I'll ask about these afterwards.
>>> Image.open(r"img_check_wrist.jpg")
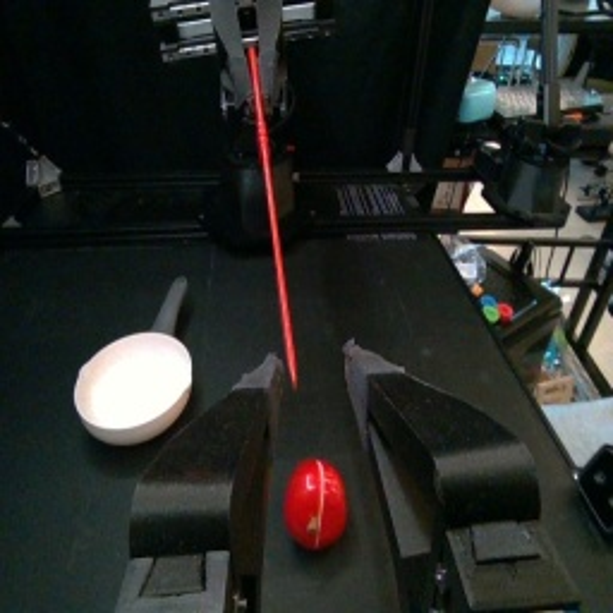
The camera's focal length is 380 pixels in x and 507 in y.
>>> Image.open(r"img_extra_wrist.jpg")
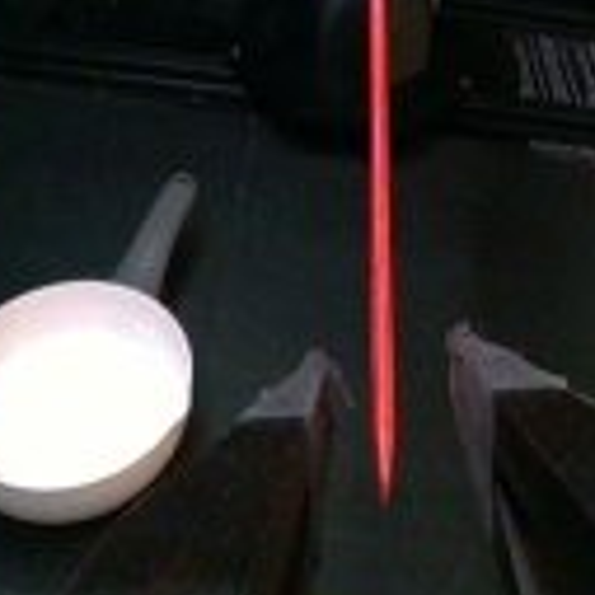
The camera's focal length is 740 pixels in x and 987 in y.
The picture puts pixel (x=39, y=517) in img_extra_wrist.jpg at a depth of 0.338 m.
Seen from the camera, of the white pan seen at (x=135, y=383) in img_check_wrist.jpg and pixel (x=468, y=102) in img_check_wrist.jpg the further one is pixel (x=468, y=102) in img_check_wrist.jpg.
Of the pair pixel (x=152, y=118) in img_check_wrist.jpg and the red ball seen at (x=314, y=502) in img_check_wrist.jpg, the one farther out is pixel (x=152, y=118) in img_check_wrist.jpg.
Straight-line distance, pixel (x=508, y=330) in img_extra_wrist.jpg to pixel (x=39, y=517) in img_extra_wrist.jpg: 0.276 m.
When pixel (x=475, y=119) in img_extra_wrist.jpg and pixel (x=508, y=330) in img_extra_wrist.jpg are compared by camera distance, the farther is pixel (x=475, y=119) in img_extra_wrist.jpg.
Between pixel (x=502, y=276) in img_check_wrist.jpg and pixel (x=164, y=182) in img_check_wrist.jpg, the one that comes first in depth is pixel (x=164, y=182) in img_check_wrist.jpg.
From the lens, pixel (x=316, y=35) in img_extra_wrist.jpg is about 0.570 m away.
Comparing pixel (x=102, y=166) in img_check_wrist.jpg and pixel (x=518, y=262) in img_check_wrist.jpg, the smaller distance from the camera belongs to pixel (x=102, y=166) in img_check_wrist.jpg.
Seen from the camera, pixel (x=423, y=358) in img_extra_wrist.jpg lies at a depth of 0.435 m.
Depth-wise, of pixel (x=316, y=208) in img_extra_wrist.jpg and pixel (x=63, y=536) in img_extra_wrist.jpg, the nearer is pixel (x=63, y=536) in img_extra_wrist.jpg.
